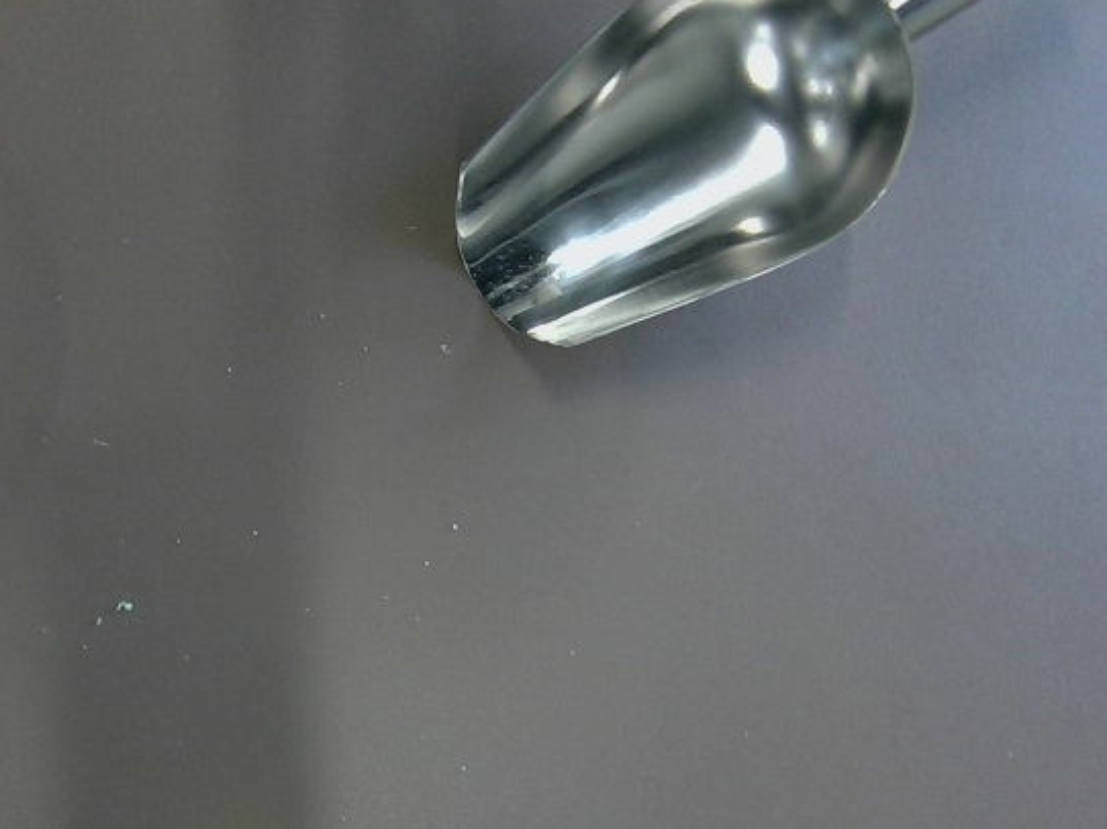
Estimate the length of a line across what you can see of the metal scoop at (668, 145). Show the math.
Real span ≈ 14.8 cm
Edges: (458, 229), (907, 52)
Span in the image = sqrt((907 - 458)^2 + (229 - 52)^2) = 483 px
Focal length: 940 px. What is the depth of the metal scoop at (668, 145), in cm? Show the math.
Depth = focal length * real span / span in the image = 940 * 14.8 / 483 = 28.8 cm
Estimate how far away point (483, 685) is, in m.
0.340
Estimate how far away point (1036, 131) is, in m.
0.336
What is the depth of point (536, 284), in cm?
32.3
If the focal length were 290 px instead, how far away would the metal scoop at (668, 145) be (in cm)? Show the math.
Depth = focal length * real span / span in the image = 290 * 14.8 / 483 = 8.9 cm
